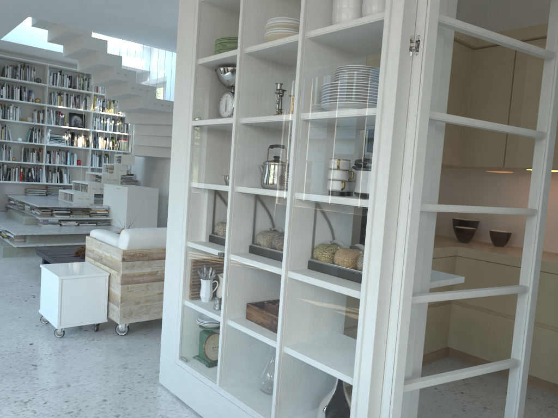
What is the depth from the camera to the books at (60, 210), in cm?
762.4
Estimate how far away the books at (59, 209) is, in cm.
763.2
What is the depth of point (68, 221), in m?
7.593
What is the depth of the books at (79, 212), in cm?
780.1
